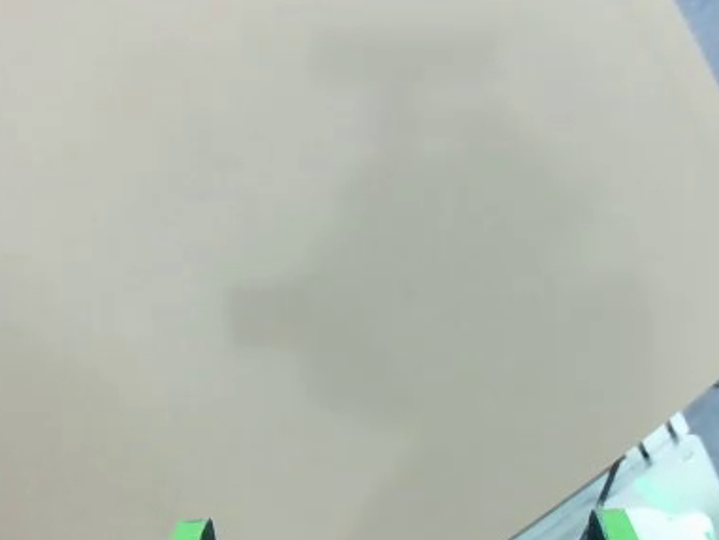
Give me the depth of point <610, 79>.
It's about 33.4 centimeters away.
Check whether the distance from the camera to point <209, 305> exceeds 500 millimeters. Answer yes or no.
no
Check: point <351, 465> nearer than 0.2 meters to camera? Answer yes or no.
no
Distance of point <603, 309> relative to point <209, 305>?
20.2 centimeters
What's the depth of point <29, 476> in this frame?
31.5 centimeters from the camera.
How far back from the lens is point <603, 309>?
Roughly 34.8 centimeters.
